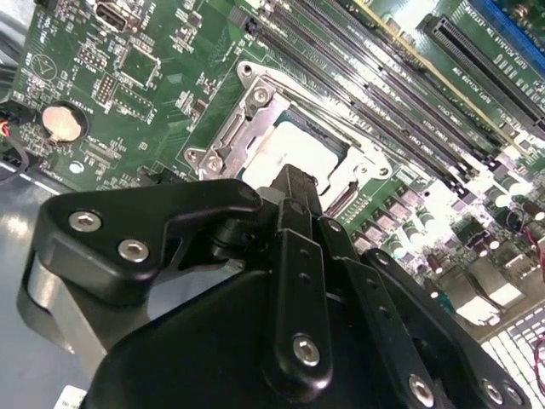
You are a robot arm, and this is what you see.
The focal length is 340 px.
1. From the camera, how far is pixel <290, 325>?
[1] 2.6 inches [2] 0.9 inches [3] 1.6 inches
[1] 2.6 inches
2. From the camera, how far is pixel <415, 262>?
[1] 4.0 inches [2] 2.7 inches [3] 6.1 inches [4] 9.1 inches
[4] 9.1 inches
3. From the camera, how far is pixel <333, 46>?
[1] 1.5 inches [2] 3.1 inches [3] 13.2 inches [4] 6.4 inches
[4] 6.4 inches
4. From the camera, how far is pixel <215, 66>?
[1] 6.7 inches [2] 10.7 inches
[1] 6.7 inches
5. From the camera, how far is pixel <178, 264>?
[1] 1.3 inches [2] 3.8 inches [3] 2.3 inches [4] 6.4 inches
[2] 3.8 inches
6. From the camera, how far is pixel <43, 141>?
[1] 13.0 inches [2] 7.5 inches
[2] 7.5 inches
